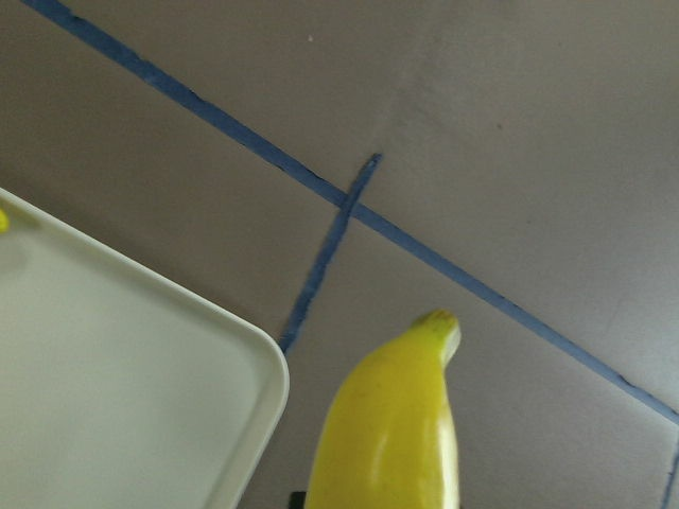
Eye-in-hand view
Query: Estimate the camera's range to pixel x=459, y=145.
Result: That's 0.338 metres.
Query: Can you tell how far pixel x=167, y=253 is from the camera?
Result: Its depth is about 0.255 metres.
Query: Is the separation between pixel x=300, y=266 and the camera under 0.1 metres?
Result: no
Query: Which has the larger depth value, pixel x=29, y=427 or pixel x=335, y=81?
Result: pixel x=335, y=81
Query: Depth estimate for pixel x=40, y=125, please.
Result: That's 0.229 metres.
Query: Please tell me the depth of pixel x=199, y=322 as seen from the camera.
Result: 0.260 metres or so.
